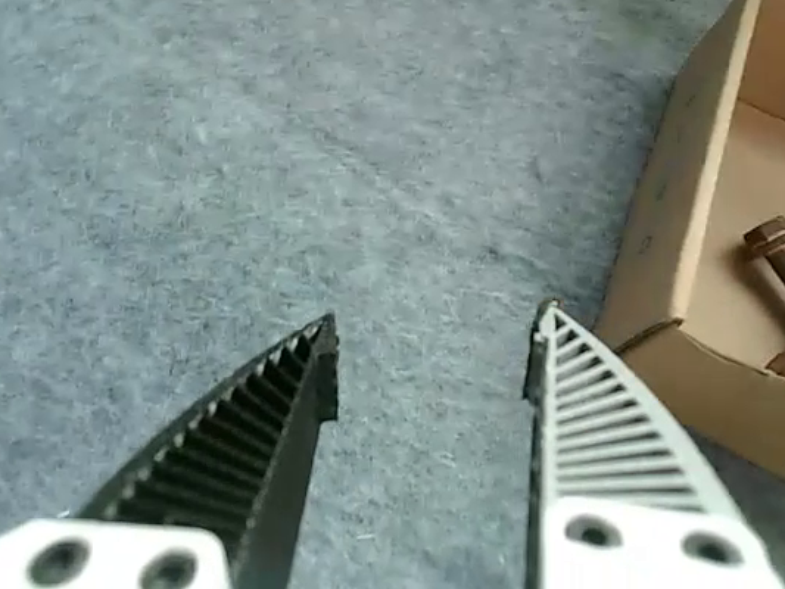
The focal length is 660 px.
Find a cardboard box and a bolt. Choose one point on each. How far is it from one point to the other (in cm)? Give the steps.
Cardboard box: at (750, 146), depth ~ 26.9 cm
Bolt: at (769, 242), depth ~ 23.1 cm
Offset in the image plane ~ 4.1 cm
Depth offset = 26.9 - 23.1 = 3.8 cm
Total distance = sqrt(offset in the image plane**2 + depth offset**2) = sqrt(4.1**2 + 3.8**2) = 5.6 cm
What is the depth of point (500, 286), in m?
0.22
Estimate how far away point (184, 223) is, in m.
0.22
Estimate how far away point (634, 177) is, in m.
0.26
